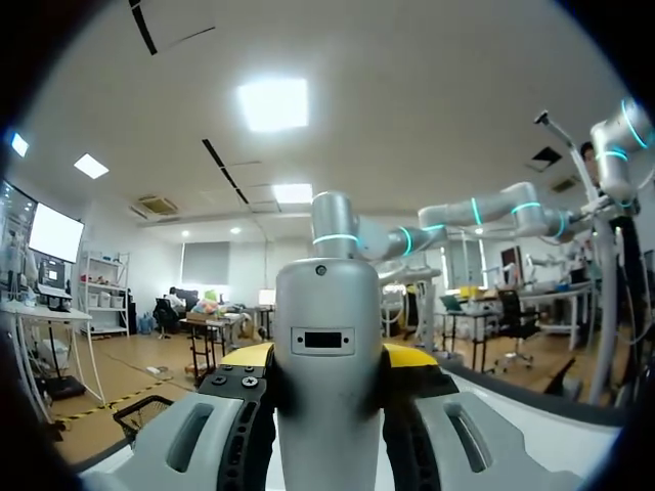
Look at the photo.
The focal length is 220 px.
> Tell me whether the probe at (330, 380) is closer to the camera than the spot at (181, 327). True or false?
true
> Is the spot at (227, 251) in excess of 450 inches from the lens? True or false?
false
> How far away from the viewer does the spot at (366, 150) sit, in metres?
2.407 metres
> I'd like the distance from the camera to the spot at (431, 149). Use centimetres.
228.8 centimetres
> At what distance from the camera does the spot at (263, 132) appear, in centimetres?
196.8 centimetres
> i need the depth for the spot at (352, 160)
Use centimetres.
259.1 centimetres
